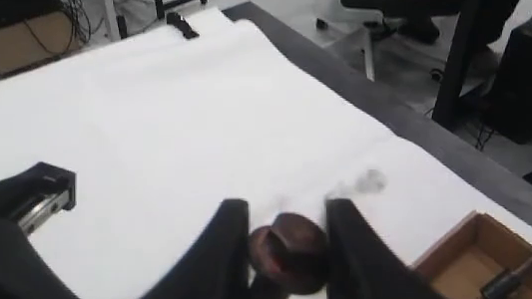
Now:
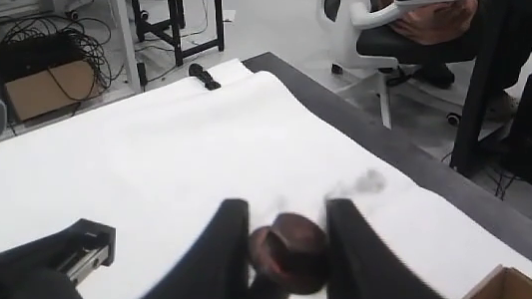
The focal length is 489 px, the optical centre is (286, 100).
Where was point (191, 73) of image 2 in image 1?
[168, 21]
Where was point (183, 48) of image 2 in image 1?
[164, 0]
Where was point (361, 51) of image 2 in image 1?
[346, 3]
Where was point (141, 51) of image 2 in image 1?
[121, 4]
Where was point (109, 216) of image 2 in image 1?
[85, 166]
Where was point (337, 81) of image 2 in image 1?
[322, 36]
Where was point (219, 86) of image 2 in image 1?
[197, 35]
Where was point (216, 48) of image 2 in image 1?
[198, 0]
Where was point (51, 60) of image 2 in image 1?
[27, 11]
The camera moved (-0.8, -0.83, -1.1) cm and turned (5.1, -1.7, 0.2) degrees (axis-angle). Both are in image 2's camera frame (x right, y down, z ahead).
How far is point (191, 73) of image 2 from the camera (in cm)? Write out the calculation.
In image 1: (168, 21)
Lens distortion: small
Corrected for the turn = (168, 21) rotated by (-5.1, 1.7, -0.2) degrees = (184, 66)
Disparity in x = 184 - 191 = -7 px, too small to triangulate
Depth by eye ~ 84.0 cm
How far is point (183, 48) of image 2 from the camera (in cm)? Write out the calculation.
In image 1: (164, 0)
Lens distortion: small
Corrected for the turn = (164, 0) rotated by (-5.1, 1.7, -0.2) degrees = (181, 46)
Disparity in x = 181 - 183 = -2 px, too small to triangulate
Depth by eye ~ 243.3 cm
